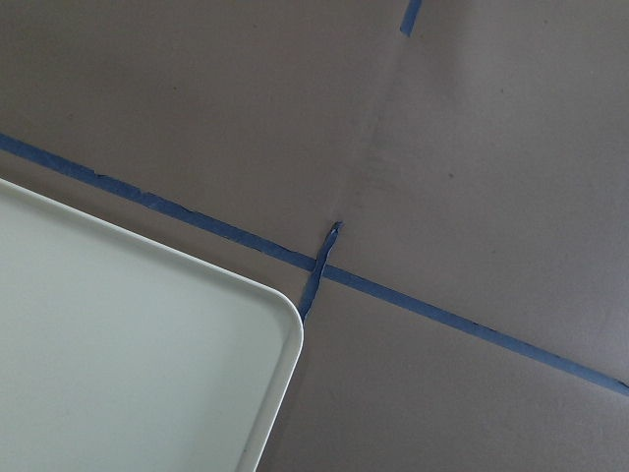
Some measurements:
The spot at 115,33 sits three hundred twenty-one millimetres from the camera.
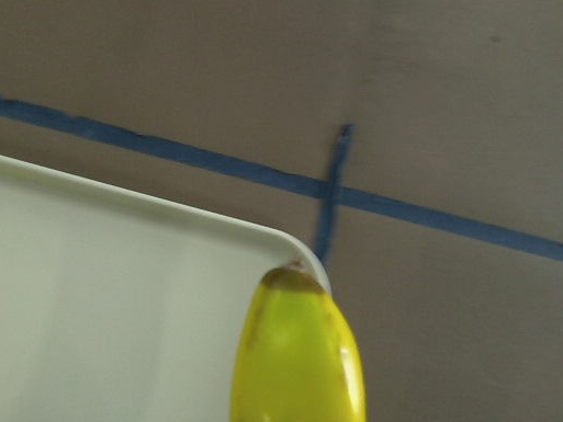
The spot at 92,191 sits two hundred forty-five millimetres from the camera.
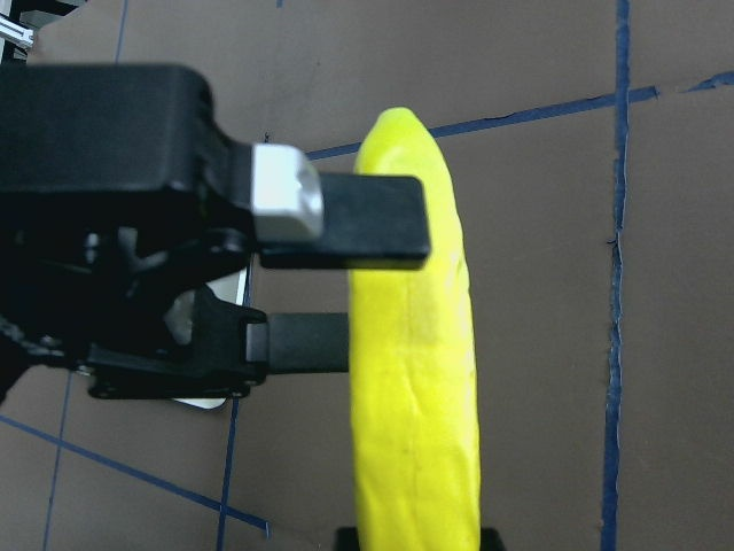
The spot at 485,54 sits four hundred seventy-nine millimetres from the camera.
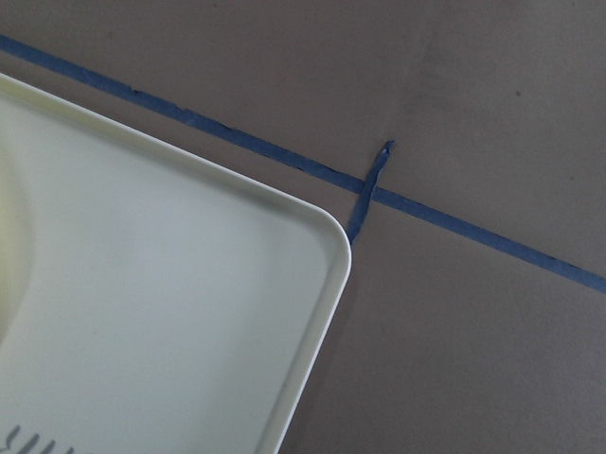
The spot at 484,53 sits three hundred twenty millimetres from the camera.
